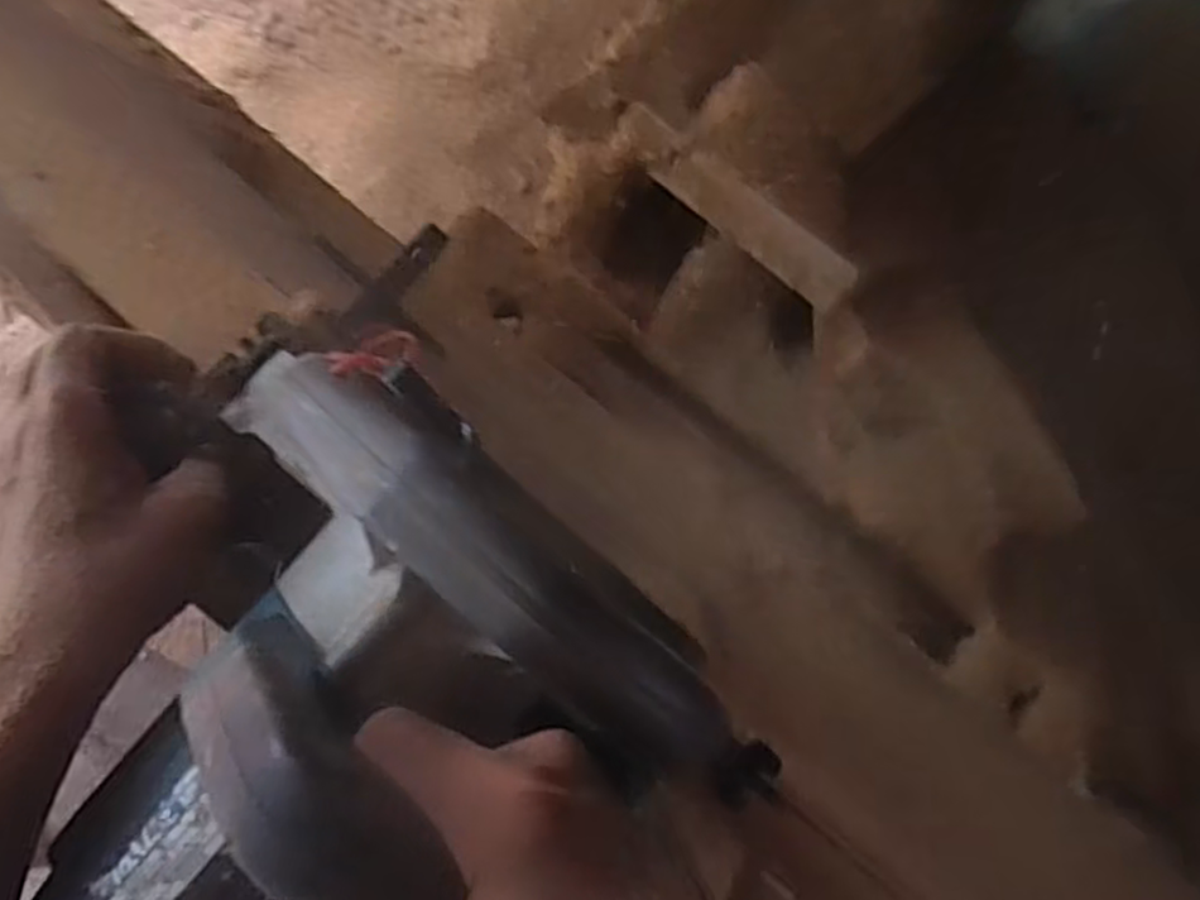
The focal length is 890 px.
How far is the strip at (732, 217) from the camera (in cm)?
59.6
